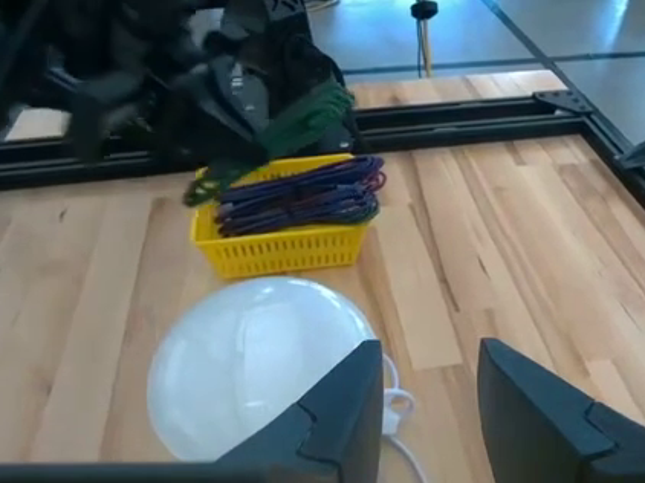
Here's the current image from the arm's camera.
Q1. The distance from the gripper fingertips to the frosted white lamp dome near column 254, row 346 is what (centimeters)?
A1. Around 11.5 cm, I'd say.

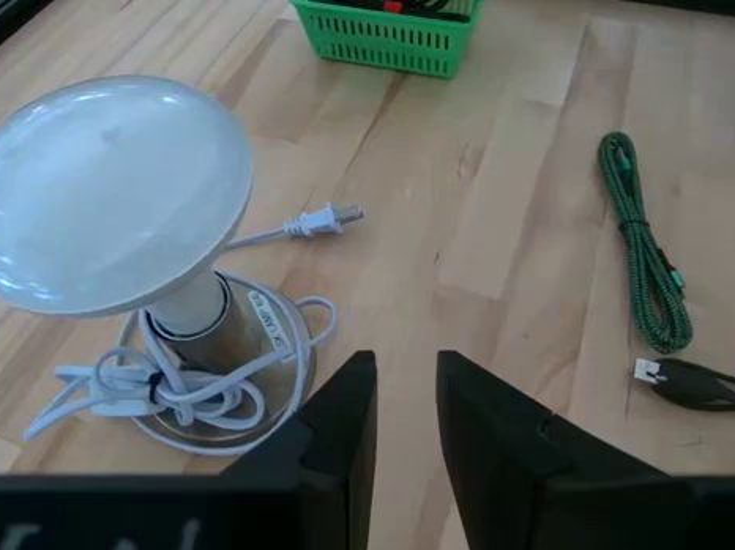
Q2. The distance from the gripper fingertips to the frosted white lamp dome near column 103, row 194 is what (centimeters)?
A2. Around 10.5 cm, I'd say.

